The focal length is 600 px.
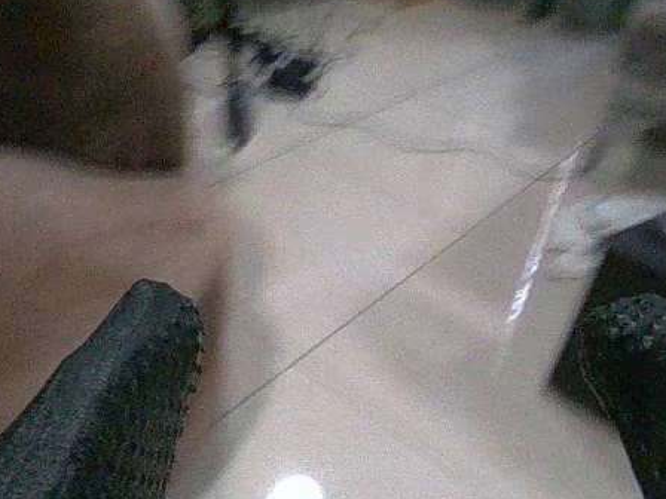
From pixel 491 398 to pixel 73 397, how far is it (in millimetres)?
926

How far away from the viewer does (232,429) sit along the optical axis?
876 millimetres

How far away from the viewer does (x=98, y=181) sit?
0.73 meters

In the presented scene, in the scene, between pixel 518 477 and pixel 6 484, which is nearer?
pixel 6 484

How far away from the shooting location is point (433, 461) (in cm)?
84.7

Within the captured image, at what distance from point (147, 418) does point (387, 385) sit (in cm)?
89.6

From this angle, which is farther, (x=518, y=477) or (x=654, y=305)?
(x=518, y=477)

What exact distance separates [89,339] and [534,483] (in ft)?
2.81

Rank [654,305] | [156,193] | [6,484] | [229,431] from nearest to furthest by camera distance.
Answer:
[6,484] < [654,305] < [156,193] < [229,431]

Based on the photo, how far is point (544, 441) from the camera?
86.1 centimetres

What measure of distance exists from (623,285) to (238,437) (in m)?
0.57

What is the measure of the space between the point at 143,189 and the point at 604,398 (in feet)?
2.30

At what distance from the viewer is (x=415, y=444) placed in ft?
2.84

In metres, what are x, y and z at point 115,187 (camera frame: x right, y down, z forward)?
(-0.261, -0.073, 0.726)

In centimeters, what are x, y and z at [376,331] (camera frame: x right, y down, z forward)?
(7.7, 14.4, 103.1)

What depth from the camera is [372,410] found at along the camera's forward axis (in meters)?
0.91

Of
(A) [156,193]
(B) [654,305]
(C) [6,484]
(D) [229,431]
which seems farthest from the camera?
(D) [229,431]

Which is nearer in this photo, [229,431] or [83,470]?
[83,470]

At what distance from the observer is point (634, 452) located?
0.09 metres

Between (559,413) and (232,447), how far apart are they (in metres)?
0.50

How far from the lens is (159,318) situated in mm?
88

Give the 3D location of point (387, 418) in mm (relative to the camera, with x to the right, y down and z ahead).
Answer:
(83, 259, 900)

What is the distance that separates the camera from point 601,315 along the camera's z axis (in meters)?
0.10
